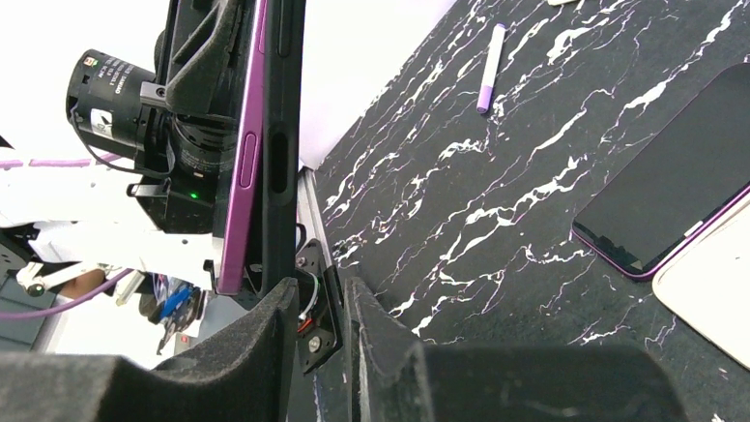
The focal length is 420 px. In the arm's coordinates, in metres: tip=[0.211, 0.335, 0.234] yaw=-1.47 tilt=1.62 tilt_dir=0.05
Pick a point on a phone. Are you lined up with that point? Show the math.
Phone: pixel (682, 182)
Where the gripper would land if lowered vertically: (318, 285)
Error right in the picture: about 0.115 m
Error up in the picture: about 0.113 m
Picture right, in the arm's axes = (cos(yaw), sin(yaw)) = (cos(-1.47), sin(-1.47)) = (0.101, -0.995)
Picture up, in the arm's axes = (-sin(yaw), cos(yaw)) = (0.995, 0.101)
Move = error right * picture right + error up * picture up = 0.115 * (0.101, -0.995) + 0.113 * (0.995, 0.101) = (0.124, -0.103) m
New position = tip + move = (0.211, 0.335) + (0.124, -0.103) = (0.335, 0.232) m
Distance to move = sqrt(0.124^2 + (-0.103)^2) = 0.161 m
Lined up (within 0.02 m)? 0.161 >= 0.02, so no
